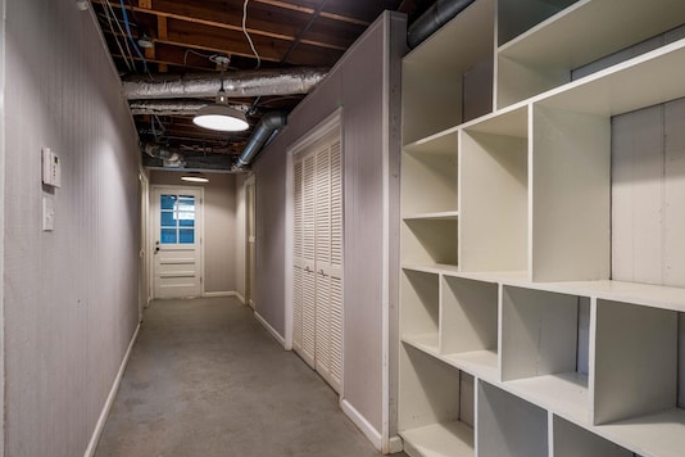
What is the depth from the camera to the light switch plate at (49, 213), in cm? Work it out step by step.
Edges: (48, 195), (48, 231)
Real size parallel to the image plane ≈ 14.1 cm
Apparent size = 231 - 195 = 36 px
Focal length ≈ 390 px
Distance from the camera = focal length × real size / apparent size = 390 × 14.1 / 36 = 152.8 cm
